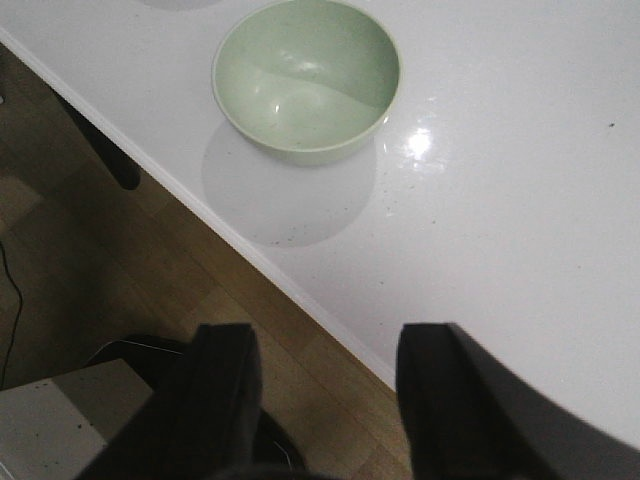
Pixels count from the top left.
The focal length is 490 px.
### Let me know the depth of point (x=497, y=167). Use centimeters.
37.9 centimeters.

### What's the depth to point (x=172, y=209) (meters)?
1.219 meters.

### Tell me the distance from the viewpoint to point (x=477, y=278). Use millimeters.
346 millimeters.

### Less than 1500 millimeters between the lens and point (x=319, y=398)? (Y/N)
Y.

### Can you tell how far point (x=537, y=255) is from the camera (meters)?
0.352 meters.

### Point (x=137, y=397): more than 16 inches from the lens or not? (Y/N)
Y.

